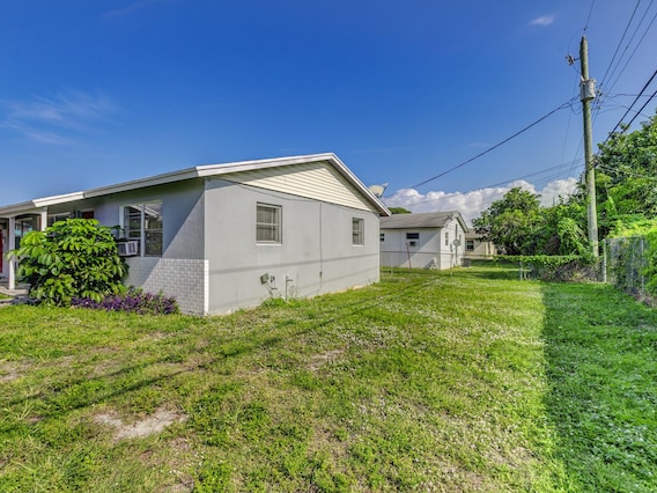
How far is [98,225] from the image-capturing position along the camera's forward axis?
293 inches

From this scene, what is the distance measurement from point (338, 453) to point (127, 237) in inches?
296

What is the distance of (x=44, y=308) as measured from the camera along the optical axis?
6.45 meters

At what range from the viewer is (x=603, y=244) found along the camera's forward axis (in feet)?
40.1

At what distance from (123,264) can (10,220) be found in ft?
18.3

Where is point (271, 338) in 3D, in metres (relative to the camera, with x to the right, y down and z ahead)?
(-0.95, 1.50, 5.01)

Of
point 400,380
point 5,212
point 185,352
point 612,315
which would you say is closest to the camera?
point 400,380

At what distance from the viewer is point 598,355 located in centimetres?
431

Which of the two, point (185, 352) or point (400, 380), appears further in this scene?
point (185, 352)

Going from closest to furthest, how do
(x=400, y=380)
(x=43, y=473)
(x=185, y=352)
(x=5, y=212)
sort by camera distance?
(x=43, y=473) < (x=400, y=380) < (x=185, y=352) < (x=5, y=212)

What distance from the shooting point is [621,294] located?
9.01 metres

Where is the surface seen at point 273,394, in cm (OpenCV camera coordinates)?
(-57, 152, 316)

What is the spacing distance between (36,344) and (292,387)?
4123 millimetres

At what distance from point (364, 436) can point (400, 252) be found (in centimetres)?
1867

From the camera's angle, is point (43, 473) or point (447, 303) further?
point (447, 303)

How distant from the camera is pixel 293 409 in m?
2.87

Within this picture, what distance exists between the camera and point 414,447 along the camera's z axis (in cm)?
234

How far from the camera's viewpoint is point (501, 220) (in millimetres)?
23006

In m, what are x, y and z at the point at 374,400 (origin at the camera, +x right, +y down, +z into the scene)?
(0.44, 1.52, 3.04)

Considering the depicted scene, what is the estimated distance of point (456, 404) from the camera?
9.83 feet

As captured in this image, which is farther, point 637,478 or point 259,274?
point 259,274

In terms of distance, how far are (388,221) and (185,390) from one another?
66.5 feet

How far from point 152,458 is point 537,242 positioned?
57.2ft
